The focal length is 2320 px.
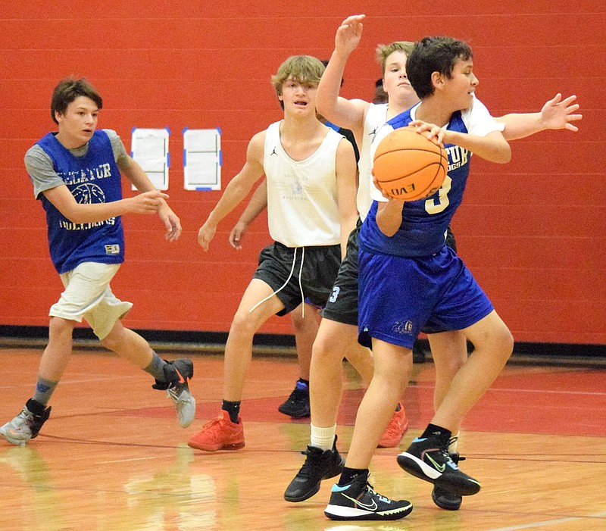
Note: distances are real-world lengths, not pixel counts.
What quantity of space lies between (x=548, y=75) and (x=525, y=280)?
5.01ft

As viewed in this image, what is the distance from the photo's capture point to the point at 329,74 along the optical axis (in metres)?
8.34

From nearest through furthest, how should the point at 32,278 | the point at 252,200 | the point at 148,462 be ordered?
the point at 148,462, the point at 252,200, the point at 32,278

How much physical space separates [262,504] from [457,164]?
4.54 feet

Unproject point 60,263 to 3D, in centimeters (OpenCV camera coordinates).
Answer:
(-121, -1, 1158)

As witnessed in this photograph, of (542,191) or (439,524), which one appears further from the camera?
(542,191)

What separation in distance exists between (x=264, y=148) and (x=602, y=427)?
2.28 m

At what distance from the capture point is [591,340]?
55.6ft

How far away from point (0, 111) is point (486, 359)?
11.8 meters

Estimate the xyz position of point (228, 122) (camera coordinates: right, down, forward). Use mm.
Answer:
(-587, -1127, 18234)

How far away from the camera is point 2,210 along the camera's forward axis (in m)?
19.3

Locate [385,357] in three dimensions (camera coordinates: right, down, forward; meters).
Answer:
(0.28, 0.31, 7.81)

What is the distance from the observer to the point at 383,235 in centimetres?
789

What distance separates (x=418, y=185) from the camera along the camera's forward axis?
7.14 meters

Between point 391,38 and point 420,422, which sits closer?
point 420,422

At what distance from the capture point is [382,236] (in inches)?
311

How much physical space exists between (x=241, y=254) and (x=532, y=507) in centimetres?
1060

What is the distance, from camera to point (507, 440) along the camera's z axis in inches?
427

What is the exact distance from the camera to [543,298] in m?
17.0

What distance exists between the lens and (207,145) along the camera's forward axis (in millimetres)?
18344

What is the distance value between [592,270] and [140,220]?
3908mm

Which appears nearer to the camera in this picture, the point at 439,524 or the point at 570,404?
the point at 439,524

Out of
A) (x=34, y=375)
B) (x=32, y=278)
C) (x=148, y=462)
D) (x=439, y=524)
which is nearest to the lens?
(x=439, y=524)
